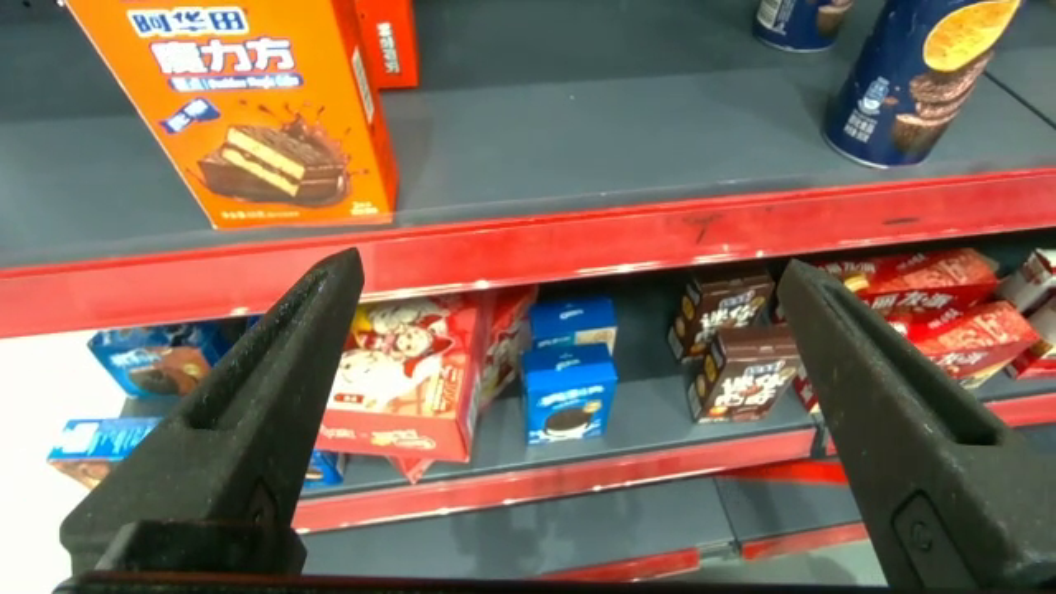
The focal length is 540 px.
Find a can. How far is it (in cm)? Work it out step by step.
Position in the image: (896, 104)
Edge pixels: (866, 41), (967, 97)
Size in pixels = √((967 − 866)² + (97 − 41)²) = 115 px
Actual size ≈ 6.3 cm
Distance from the camera = focal length × actual size ÷ size in pixels = 540 × 6.3 ÷ 115 = 29.6 cm
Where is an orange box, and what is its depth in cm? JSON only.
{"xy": [240, 71], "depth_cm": 23.2}
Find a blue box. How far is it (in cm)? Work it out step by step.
Position in the image: (570, 372)
Edge pixels: (525, 397), (614, 389)
Size in pixels = √((614 − 525)² + (397 − 389)²) = 89 px
Actual size ≈ 9.7 cm
Distance from the camera = focal length × actual size ÷ size in pixels = 540 × 9.7 ÷ 89 = 58.9 cm
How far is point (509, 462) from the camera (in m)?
0.652
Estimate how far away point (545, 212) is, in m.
0.312
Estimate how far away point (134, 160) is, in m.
0.340
